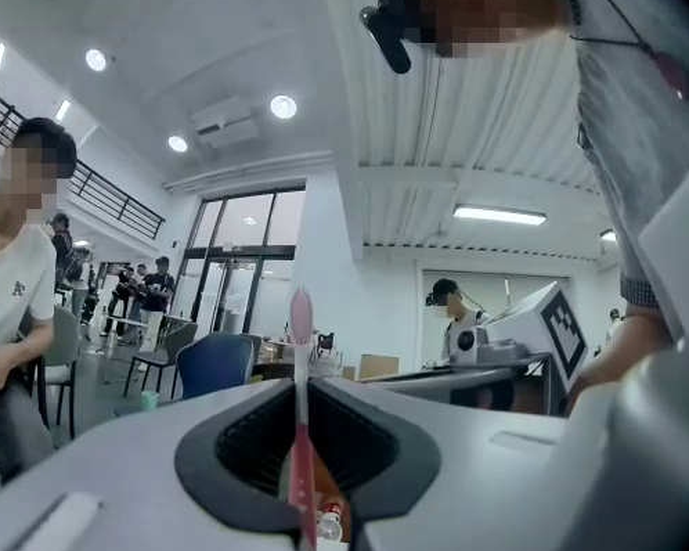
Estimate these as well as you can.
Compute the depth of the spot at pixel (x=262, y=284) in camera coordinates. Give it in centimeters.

421.2 cm, roughly.

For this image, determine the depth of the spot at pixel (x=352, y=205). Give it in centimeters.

Estimated at 231.9 cm.

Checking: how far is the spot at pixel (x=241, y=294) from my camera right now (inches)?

That's 164.0 in.

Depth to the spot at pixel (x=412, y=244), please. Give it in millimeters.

Close to 3713 mm.

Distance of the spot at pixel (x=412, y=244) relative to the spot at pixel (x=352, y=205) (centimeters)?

approx 180.6 cm

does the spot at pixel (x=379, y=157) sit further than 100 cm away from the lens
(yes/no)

yes

